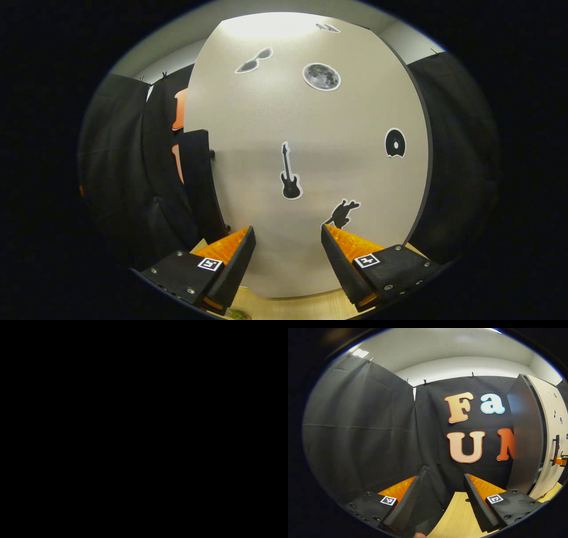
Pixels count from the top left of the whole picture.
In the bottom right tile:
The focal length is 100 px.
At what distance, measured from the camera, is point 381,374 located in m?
0.543

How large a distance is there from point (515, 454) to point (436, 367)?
4.988 feet

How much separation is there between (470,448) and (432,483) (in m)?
0.565

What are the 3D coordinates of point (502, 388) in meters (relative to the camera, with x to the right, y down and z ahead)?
(0.723, -0.517, 0.607)

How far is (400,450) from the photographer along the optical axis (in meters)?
0.689

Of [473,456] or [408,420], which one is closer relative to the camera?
[473,456]

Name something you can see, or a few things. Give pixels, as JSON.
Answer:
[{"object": "cabinet", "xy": [524, 435]}, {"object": "wooden table", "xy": [455, 518]}, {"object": "black handle", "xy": [556, 448]}]

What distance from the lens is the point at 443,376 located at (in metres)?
0.967

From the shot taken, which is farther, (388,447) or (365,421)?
(388,447)

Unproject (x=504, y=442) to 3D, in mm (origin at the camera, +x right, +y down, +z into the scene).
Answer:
(637, 92, 590)

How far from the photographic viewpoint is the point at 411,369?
1304 millimetres

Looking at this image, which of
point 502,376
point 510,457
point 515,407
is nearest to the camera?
point 515,407

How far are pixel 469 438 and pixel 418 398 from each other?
749 millimetres

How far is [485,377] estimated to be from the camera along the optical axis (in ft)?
2.315

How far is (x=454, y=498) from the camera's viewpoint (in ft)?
2.025

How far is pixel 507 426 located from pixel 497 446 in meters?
0.221

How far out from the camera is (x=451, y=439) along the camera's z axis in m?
0.848

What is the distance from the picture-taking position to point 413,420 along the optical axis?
3.107ft
